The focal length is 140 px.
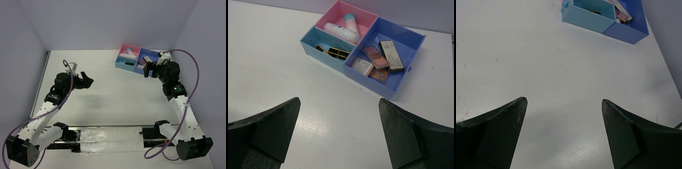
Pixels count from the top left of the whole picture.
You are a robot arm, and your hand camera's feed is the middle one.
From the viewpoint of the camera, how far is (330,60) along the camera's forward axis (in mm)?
435

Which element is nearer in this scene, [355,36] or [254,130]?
[254,130]

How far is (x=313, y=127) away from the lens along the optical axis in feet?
1.334

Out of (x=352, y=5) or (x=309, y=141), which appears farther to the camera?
(x=352, y=5)

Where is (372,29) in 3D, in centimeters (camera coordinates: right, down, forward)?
(9.9, -18.8, 47.9)

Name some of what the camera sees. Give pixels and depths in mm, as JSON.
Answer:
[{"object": "makeup", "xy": [376, 57], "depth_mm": 457}, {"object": "box", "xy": [369, 84], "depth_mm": 414}]

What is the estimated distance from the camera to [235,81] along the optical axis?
477 mm

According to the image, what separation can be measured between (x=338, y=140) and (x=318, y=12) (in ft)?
1.685

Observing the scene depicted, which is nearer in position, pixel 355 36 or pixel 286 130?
pixel 286 130

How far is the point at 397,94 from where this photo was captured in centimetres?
43.4

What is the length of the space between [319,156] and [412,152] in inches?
14.02

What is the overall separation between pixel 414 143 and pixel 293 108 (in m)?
0.105

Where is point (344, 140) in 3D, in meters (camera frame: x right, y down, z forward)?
(0.001, 0.161, 0.389)

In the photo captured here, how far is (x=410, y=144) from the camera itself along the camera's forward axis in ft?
0.261

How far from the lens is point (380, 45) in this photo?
0.489m

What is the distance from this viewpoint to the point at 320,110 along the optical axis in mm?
426

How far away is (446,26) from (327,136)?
563 millimetres

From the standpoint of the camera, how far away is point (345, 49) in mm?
474
